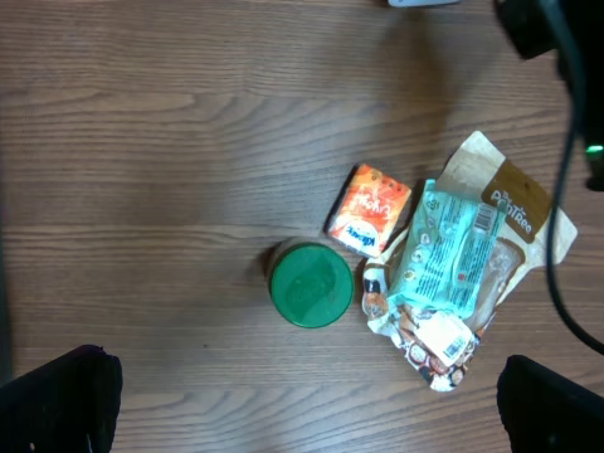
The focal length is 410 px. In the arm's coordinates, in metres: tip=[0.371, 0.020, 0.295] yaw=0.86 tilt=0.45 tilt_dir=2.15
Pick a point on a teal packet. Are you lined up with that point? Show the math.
Teal packet: at (457, 224)
Where the gripper would land: (262, 255)
Offset right in the image ≈ 0.175 m
Offset up in the image ≈ 0.031 m
Image right, in the arm's axes = (cos(yaw), sin(yaw)) = (cos(0.86), sin(0.86)) = (0.652, 0.758)
Image up, in the arm's axes = (-sin(yaw), cos(yaw)) = (-0.758, 0.652)
Move = offset right × image right + offset up × image up = 0.175 × (0.652, 0.758) + 0.031 × (-0.758, 0.652) = (0.091, 0.153) m
Goal = tip + move = (0.371, 0.020) + (0.091, 0.153) = (0.462, 0.173) m
Length of the move = √(0.091² + 0.153²) = 0.178 m
Lined up (within 0.02 m)? 0.178 ≥ 0.02, so no
